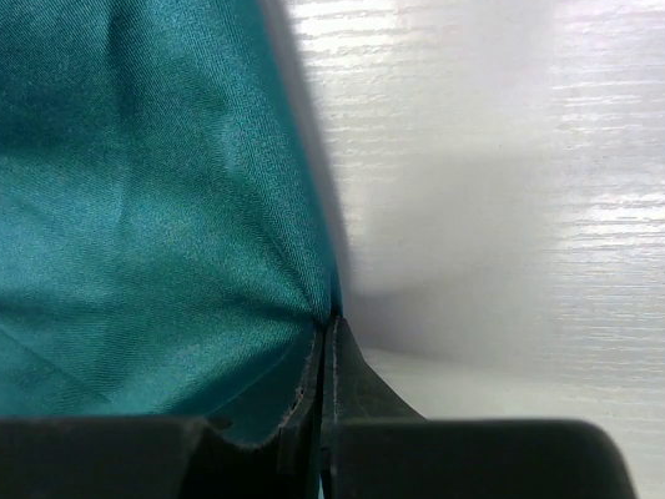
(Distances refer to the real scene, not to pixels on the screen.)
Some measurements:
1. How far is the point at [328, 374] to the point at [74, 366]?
12.7cm
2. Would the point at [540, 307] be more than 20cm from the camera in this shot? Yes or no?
no
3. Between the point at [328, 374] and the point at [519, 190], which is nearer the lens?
the point at [328, 374]
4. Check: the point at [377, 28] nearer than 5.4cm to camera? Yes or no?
no
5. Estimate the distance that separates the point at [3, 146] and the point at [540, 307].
16.6cm
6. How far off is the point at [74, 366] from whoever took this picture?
18.2cm
